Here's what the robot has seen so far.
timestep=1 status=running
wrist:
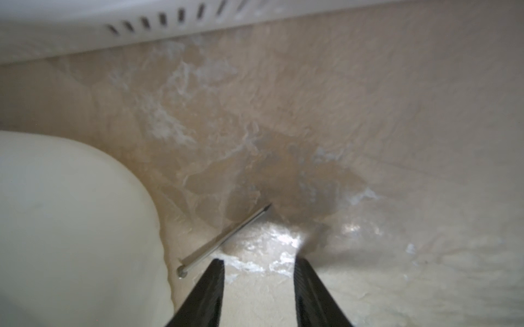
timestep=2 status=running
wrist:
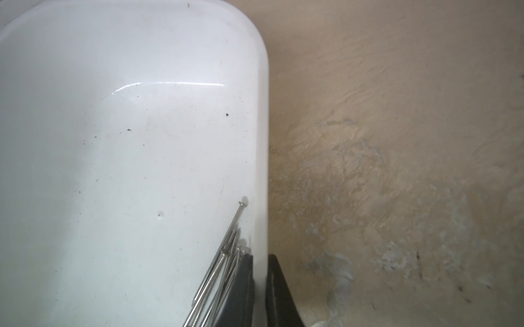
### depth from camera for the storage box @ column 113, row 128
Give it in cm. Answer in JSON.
{"estimate_cm": 16.8}

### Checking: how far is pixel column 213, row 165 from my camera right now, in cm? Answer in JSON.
{"estimate_cm": 15.1}

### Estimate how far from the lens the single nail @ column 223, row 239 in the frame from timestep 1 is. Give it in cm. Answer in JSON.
{"estimate_cm": 10.1}

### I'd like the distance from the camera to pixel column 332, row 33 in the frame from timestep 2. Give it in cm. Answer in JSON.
{"estimate_cm": 15.5}

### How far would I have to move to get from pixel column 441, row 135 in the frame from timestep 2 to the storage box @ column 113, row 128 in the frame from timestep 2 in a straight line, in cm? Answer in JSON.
{"estimate_cm": 25.6}

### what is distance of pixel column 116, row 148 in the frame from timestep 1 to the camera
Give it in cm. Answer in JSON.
{"estimate_cm": 9.4}

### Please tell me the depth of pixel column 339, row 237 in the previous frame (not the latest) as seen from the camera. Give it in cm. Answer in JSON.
{"estimate_cm": 8.5}

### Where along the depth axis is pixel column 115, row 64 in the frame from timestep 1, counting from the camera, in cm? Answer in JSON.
{"estimate_cm": 7.8}

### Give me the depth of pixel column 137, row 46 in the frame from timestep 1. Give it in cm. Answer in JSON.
{"estimate_cm": 7.3}

